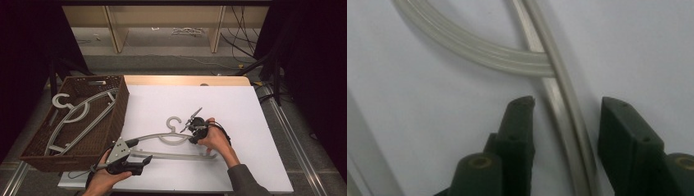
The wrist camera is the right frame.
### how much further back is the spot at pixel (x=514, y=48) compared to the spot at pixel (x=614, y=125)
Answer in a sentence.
Compared with the spot at pixel (x=614, y=125), the spot at pixel (x=514, y=48) is farther from the lens by 2.8 cm.

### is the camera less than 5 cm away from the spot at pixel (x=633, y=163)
no

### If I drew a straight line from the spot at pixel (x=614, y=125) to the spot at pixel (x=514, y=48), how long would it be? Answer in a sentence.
A string stretched from the spot at pixel (x=614, y=125) to the spot at pixel (x=514, y=48) would measure 4.8 cm.

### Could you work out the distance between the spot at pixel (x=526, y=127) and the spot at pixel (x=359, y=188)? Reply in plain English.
Straight-line distance, the spot at pixel (x=526, y=127) to the spot at pixel (x=359, y=188): 8.0 cm.

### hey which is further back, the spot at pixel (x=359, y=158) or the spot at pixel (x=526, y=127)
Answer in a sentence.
Of the spot at pixel (x=359, y=158) and the spot at pixel (x=526, y=127), the more remote from the camera is the spot at pixel (x=359, y=158).

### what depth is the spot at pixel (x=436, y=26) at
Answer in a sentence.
From the viewpoint of this photo, the spot at pixel (x=436, y=26) is 11.2 cm away.

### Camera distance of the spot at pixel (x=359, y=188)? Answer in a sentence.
The range from the camera to the spot at pixel (x=359, y=188) is 11.1 cm.

